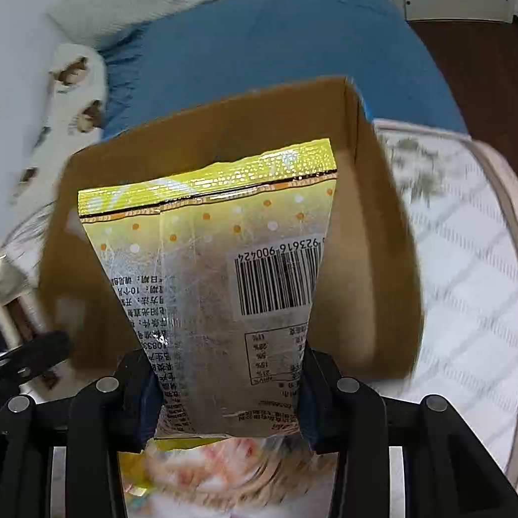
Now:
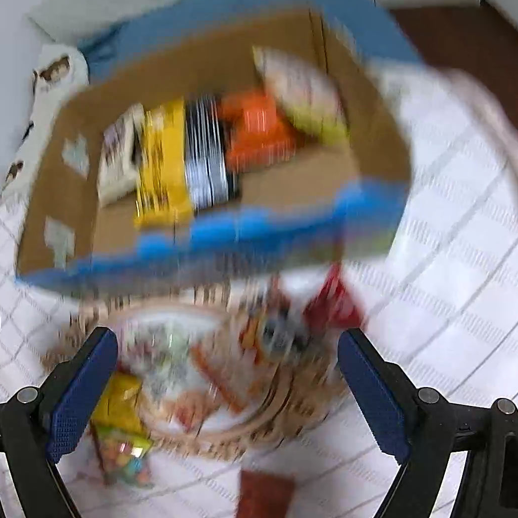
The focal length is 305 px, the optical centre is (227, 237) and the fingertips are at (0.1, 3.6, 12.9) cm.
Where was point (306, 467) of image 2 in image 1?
out of view
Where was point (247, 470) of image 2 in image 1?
out of view
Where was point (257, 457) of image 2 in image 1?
[244, 513]
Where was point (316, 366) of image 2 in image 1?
[301, 457]
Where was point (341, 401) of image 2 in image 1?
[321, 481]
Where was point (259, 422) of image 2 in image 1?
[248, 489]
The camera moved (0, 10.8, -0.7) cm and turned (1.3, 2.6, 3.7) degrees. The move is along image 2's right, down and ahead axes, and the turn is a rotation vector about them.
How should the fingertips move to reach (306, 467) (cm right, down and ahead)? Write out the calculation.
Match in image 1: out of view, so can't triangulate
Depth by eye ≈ 23.1 cm
Right of the camera ≈ 7.8 cm
Down from the camera ≈ 23.0 cm
From the fingertips = (right, down, depth) − fingertips = (7.8, 23.0, 23.1) − (0.1, 3.6, 12.9) = (7.7, 19.4, 10.2) cm
Between the fingers? no
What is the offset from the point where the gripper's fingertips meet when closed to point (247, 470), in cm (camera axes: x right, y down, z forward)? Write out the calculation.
Match in image 1: out of view, so can't triangulate
Depth by eye ≈ 24.9 cm
Right of the camera ≈ 2.1 cm
Down from the camera ≈ 24.4 cm
From the fingertips = (right, down, depth) − fingertips = (2.1, 24.4, 24.9) − (0.1, 3.6, 12.9) = (2.0, 20.8, 12.0) cm
Between the fingers? no
